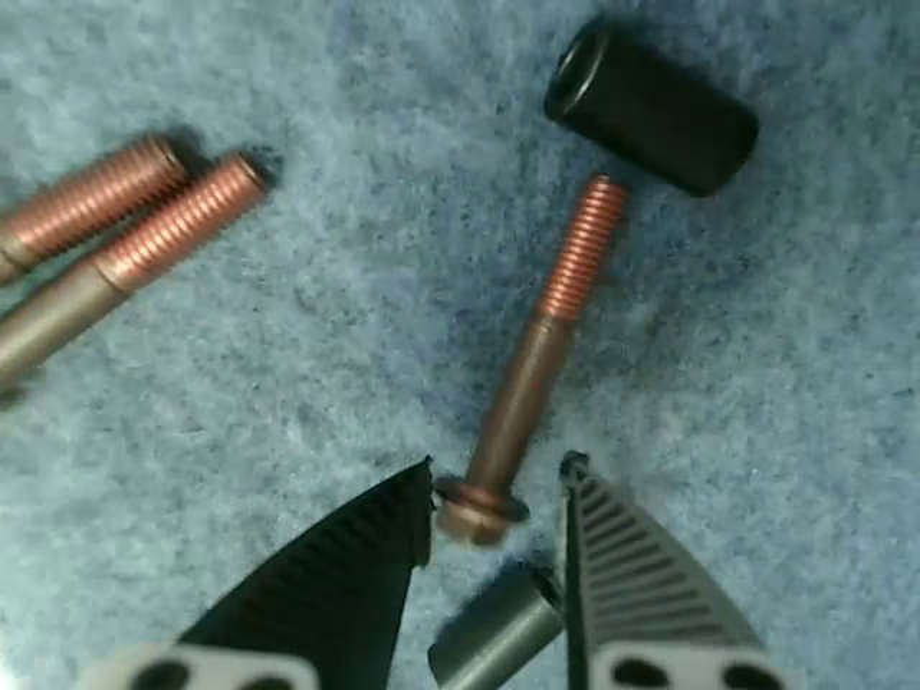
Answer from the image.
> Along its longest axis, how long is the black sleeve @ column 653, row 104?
That's around 35mm.
